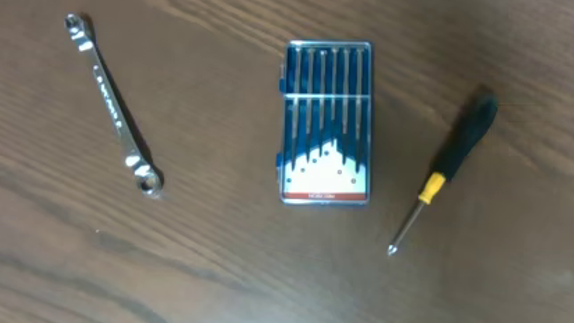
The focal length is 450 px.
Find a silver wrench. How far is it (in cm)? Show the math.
Position in the image: (146, 177)
Edges: (70, 14), (154, 197)
Span in the image = √((154 − 70)² + (197 − 14)²) = 201 px
Actual span ≈ 17.3 cm
Distance from the camera = focal length × actual span / span in the image = 450 × 17.3 / 201 = 38.7 cm
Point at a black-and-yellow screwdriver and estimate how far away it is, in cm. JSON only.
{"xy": [471, 128], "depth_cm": 36.6}
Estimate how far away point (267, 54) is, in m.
0.378
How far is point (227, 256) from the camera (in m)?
0.361
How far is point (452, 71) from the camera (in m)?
0.375
